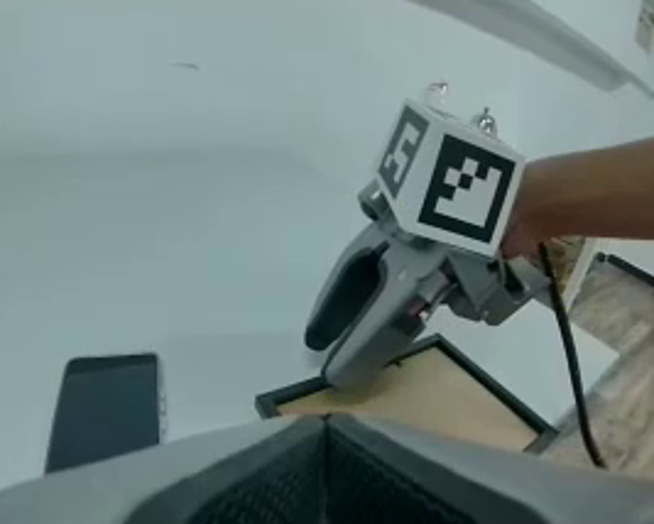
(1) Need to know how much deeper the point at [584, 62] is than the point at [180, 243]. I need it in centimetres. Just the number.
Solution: 126.9
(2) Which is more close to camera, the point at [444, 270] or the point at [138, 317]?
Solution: point at [444, 270]
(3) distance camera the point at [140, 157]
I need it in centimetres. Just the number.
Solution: 89.6
